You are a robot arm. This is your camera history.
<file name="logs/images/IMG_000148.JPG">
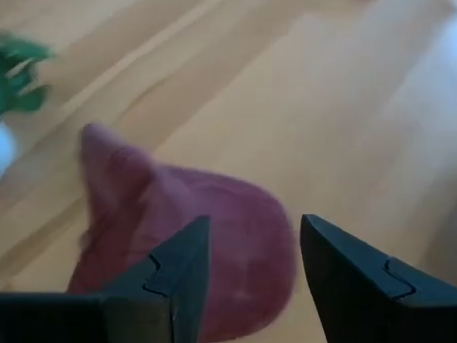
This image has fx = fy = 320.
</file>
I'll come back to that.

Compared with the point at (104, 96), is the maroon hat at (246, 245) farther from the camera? No
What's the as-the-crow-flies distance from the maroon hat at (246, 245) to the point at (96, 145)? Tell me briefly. 143 mm or so.
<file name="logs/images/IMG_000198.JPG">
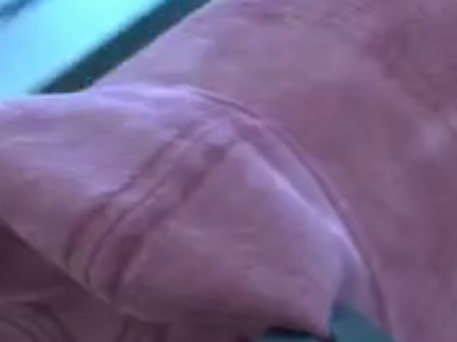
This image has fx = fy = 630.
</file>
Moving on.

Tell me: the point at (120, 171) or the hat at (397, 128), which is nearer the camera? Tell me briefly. That's the point at (120, 171).
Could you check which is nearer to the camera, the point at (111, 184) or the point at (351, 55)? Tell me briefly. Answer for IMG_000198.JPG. The point at (111, 184) is closer.
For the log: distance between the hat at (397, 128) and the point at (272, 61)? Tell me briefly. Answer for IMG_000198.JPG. They're about 32 mm apart.
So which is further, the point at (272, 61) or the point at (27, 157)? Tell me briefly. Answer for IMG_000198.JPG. The point at (272, 61) is further away.
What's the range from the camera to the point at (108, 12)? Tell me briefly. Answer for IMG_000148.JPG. The point at (108, 12) sits about 343 mm away.
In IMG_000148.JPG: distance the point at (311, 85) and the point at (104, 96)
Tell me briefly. Approximately 224 mm.
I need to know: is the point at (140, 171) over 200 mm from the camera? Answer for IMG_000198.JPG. No
